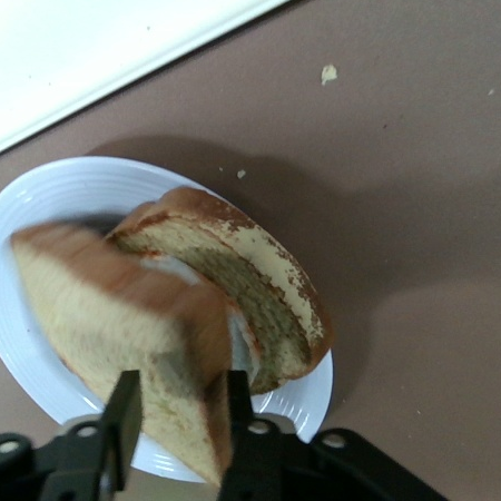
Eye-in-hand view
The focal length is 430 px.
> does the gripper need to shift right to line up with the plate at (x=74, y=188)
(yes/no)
no
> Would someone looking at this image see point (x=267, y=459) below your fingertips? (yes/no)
yes
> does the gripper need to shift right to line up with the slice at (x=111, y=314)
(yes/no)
no
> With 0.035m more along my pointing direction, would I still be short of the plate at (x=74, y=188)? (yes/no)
yes
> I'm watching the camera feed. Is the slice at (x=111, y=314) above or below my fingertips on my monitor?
above
